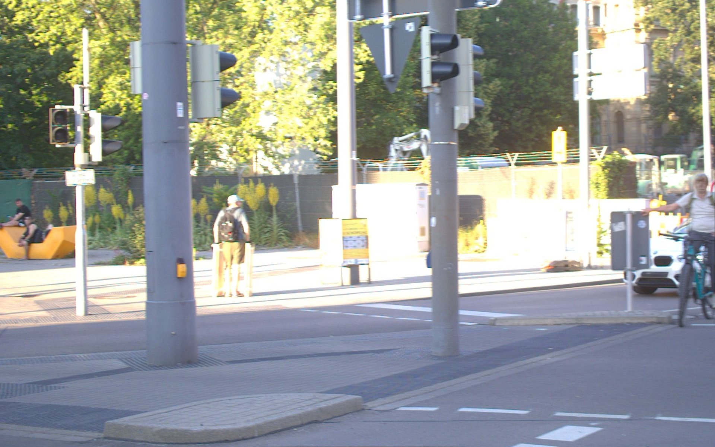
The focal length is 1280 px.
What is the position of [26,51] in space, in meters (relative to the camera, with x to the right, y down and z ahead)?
(-15.60, -7.89, 60.68)

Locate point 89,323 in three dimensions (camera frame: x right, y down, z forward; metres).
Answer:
(-3.94, 1.55, 18.92)

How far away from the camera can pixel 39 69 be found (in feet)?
191

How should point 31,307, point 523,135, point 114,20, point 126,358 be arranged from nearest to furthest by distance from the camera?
point 126,358
point 31,307
point 114,20
point 523,135

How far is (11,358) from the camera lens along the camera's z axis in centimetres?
1434

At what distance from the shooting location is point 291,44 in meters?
52.0

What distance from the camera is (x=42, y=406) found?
1003cm

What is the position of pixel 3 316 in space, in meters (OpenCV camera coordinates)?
(-5.74, 1.57, 20.83)

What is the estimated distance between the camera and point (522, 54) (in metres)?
74.5

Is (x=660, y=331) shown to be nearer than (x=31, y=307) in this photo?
Yes

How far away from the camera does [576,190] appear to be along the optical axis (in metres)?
32.2

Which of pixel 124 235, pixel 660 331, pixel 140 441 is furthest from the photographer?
pixel 124 235

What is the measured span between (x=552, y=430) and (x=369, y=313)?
10.6m

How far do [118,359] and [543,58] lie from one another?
61532mm

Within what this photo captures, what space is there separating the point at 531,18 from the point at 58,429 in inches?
2665

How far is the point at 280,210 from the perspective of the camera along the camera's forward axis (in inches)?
1572

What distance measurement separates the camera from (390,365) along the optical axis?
1230 centimetres

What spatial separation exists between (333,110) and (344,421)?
45540mm

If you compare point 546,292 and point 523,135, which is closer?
point 546,292

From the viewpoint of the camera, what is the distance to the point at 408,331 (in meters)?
15.6

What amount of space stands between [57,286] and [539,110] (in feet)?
159

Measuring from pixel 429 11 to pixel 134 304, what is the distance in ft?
35.0

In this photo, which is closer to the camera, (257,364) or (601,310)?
(257,364)
